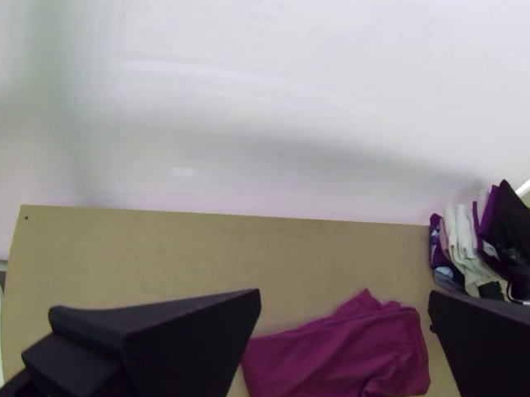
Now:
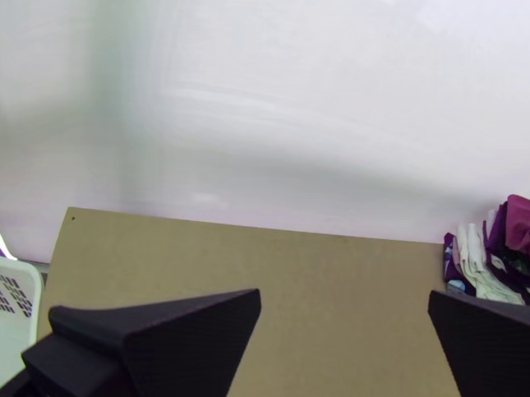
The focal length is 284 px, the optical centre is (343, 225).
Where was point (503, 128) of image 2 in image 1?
[499, 105]
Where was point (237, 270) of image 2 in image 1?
[203, 265]
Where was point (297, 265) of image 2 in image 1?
[270, 255]
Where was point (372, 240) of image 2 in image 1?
[353, 224]
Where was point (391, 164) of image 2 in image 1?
[375, 141]
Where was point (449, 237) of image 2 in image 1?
[435, 218]
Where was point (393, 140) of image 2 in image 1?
[378, 115]
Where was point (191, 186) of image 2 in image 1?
[152, 172]
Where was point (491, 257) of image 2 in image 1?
[483, 244]
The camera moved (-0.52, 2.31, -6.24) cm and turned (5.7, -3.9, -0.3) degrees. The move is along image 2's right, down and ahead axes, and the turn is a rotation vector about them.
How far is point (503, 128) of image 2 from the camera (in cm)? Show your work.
Match in image 1: (499, 105)
Lens distortion: too large to triangulate
Depth by eye ≈ 56.7 cm
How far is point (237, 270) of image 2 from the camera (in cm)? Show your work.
Match in image 1: (203, 265)
Lens distortion: too large to triangulate
Depth by eye ≈ 47.5 cm
